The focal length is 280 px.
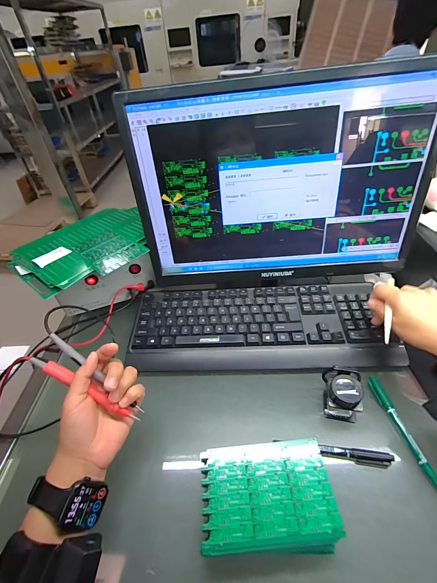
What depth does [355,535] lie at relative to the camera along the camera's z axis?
0.950 feet

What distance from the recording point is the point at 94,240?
0.52 metres

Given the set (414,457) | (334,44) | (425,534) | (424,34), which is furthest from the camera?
(334,44)

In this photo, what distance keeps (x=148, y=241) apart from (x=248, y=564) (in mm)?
440

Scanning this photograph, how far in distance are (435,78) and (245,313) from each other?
0.40 metres

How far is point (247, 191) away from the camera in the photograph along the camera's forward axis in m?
0.43

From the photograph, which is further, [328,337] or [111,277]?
[111,277]

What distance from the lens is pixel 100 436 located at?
30.4cm

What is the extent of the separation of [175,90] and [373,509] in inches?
21.56

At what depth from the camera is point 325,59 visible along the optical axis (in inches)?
61.52

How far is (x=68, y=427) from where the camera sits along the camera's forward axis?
0.29 metres

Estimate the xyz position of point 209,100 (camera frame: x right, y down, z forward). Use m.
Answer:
(-0.012, -0.249, 0.362)

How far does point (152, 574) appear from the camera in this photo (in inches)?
10.99

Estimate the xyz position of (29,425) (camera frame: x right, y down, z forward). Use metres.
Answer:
(-0.282, 0.199, 0.414)

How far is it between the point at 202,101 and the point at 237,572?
21.07 inches

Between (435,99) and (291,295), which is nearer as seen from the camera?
(435,99)

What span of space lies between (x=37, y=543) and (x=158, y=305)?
341mm

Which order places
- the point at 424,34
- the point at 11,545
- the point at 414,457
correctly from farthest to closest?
the point at 424,34 > the point at 414,457 > the point at 11,545

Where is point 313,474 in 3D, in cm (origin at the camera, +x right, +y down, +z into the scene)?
(10.3, 20.0, 30.2)

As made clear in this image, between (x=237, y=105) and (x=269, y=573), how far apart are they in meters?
0.53

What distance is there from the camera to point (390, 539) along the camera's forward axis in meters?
0.29

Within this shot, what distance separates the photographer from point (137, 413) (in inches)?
13.68

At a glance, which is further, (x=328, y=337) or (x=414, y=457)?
(x=328, y=337)
